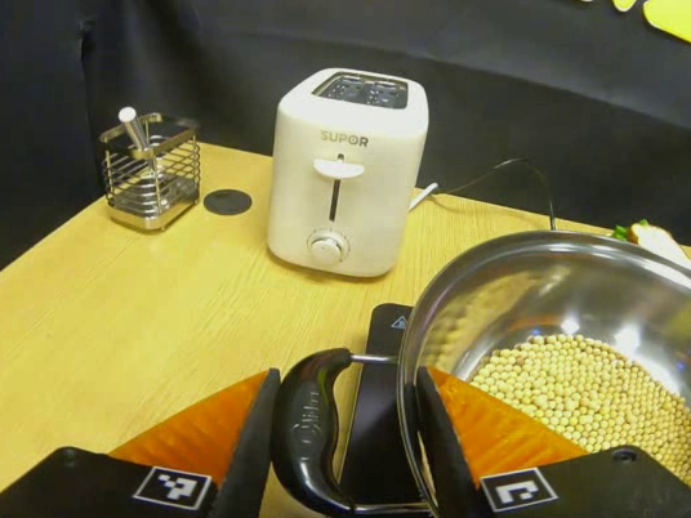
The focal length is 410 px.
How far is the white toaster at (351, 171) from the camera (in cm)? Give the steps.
Actual size ≈ 11.6 cm
Edge pixels: (274, 158), (413, 183)
Size in the image = √((413 − 274)² + (183 − 158)²) = 141 px
Depth = focal length × actual size / size in the image = 410 × 11.6 / 141 = 33.7 cm
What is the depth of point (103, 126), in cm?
74.9
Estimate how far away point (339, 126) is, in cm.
30.4
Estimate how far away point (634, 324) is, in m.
0.234
